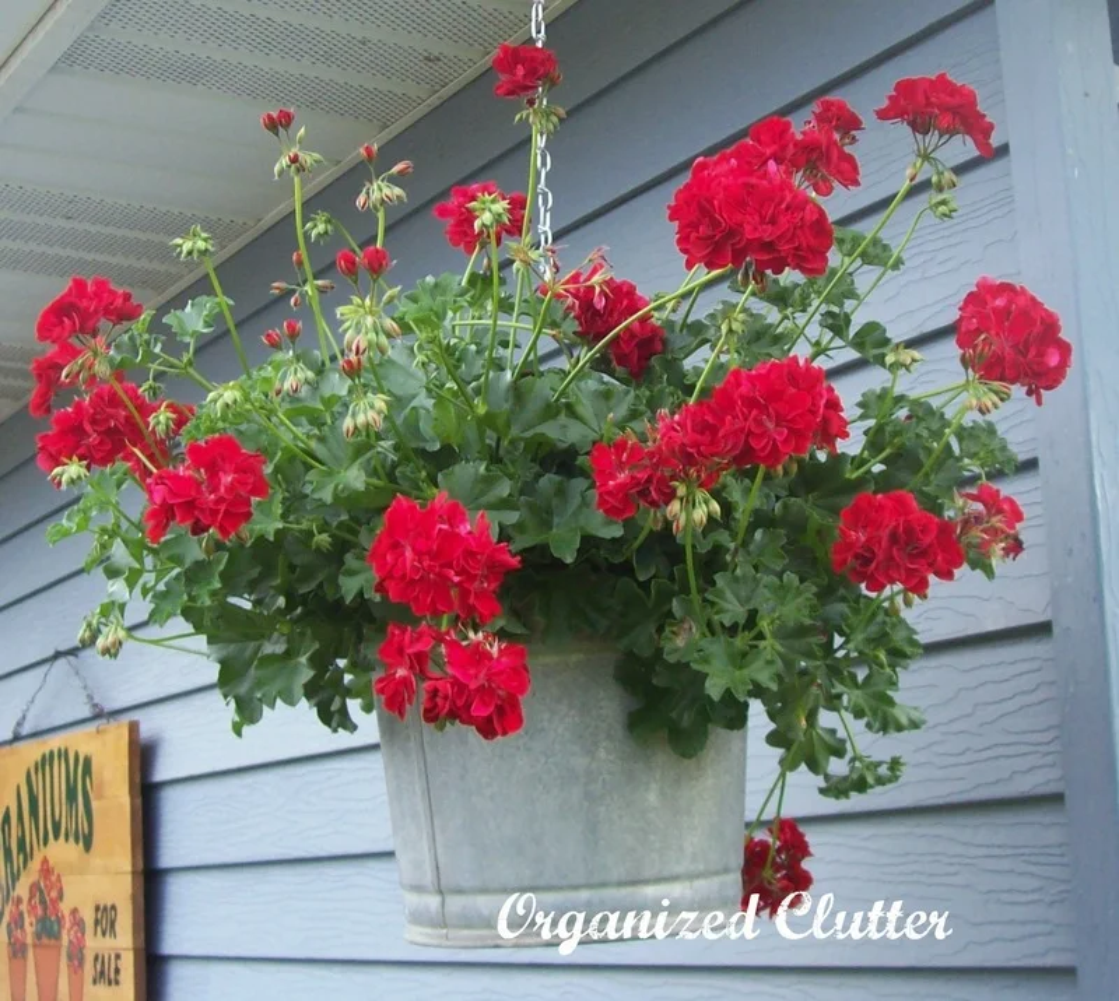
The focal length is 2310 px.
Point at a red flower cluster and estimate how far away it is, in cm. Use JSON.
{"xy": [722, 436], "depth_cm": 156.0}
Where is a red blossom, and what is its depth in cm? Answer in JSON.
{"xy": [750, 211], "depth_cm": 158.0}
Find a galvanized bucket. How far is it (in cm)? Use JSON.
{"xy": [560, 812], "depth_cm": 168.6}
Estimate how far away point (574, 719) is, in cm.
169.5
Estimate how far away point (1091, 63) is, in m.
2.110
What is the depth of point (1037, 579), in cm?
205.4
